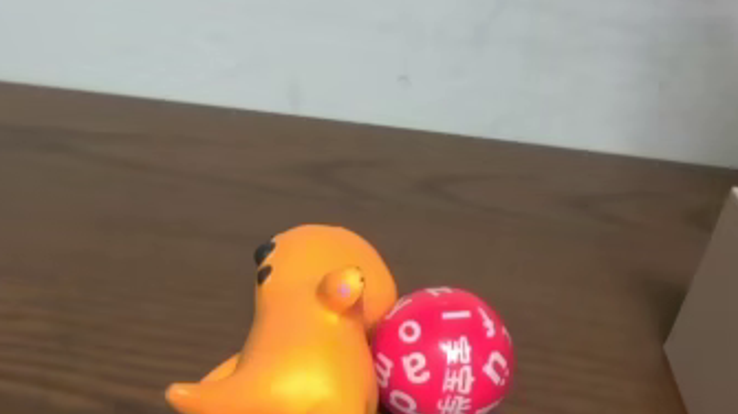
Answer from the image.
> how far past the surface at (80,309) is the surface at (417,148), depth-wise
22.0 cm.
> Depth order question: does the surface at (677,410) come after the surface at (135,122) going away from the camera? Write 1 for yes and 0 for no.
0
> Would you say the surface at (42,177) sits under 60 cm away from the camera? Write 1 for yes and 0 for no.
1
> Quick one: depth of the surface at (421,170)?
55.3 cm.
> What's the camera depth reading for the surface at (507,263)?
45.2 cm.
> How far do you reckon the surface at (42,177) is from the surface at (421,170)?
26.8 cm.
